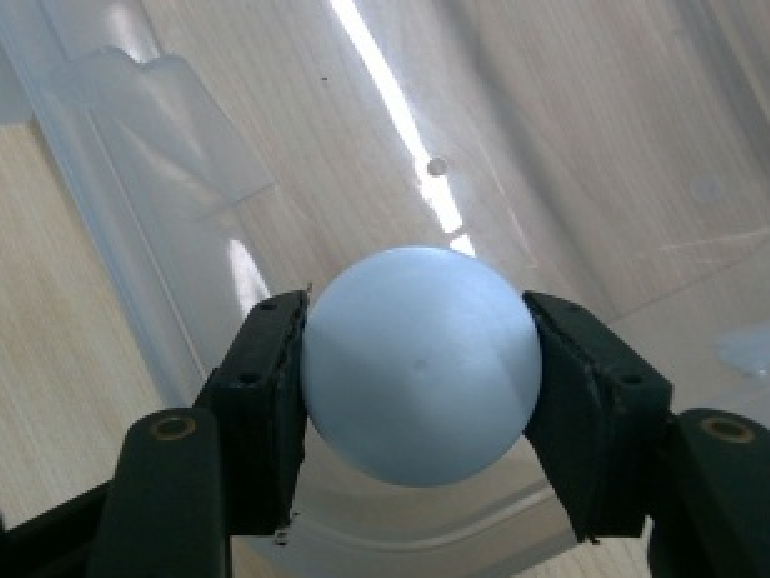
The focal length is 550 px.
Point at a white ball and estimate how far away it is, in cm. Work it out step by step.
Pixel: (421, 354)
Edge pixels: (303, 366), (541, 366)
Apparent size = 541 - 303 = 238 px
Real size ≈ 3.8 cm
Distance from the camera = focal length × real size / apparent size = 550 × 3.8 / 238 = 8.8 cm
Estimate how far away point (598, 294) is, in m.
0.185
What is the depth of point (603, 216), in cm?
18.6
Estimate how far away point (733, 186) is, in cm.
18.6
